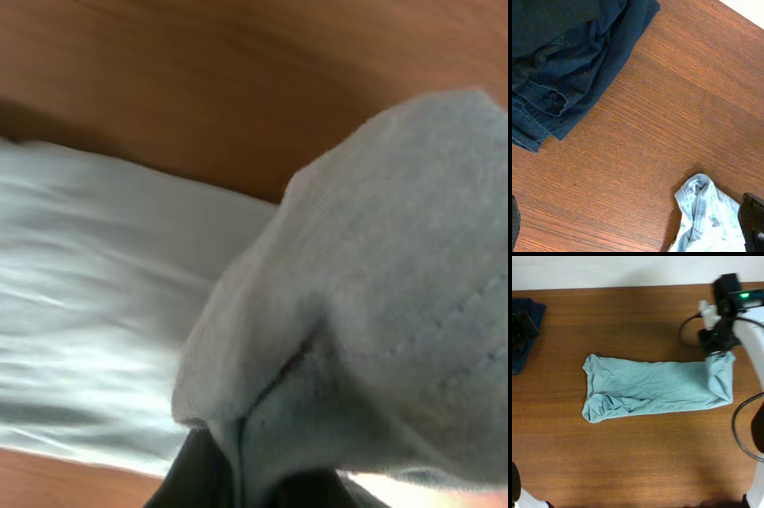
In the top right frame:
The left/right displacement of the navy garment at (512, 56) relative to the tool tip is 0.126m to the left.
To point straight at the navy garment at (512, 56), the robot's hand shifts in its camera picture up.
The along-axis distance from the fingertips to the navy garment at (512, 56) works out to 0.177m.
